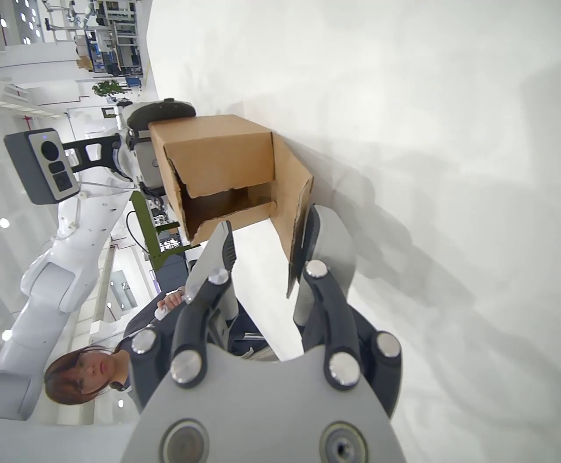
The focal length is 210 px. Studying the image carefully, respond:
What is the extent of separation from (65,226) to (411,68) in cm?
47.8

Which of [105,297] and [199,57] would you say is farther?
[105,297]

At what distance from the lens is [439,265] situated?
0.085 meters

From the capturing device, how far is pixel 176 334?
62 millimetres

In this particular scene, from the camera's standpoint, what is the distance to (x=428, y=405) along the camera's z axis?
10.6cm

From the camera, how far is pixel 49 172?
0.186 meters

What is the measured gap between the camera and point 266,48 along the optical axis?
142mm

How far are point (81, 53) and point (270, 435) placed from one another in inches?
228.68

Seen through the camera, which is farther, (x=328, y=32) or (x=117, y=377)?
(x=117, y=377)

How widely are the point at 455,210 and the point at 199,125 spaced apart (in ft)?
0.580

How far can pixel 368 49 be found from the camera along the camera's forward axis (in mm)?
85

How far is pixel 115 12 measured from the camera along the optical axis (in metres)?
2.979

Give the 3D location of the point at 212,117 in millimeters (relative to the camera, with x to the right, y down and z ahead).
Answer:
(-57, -93, 193)

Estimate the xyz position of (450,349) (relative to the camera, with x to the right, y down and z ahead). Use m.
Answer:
(0.084, 0.063, 0.089)

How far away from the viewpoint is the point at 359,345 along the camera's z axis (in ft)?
0.213

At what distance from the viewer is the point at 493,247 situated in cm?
6.6

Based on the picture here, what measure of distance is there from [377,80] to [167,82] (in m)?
0.490

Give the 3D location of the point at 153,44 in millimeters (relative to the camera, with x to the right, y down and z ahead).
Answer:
(-267, -384, 439)

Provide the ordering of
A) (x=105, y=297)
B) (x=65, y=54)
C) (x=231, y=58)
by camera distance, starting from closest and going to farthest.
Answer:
(x=231, y=58) < (x=65, y=54) < (x=105, y=297)

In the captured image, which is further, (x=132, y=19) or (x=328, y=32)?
(x=132, y=19)

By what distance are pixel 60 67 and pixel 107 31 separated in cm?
126.3

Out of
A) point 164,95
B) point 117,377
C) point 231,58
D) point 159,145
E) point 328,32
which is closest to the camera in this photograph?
point 328,32

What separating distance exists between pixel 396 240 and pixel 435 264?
0.019m
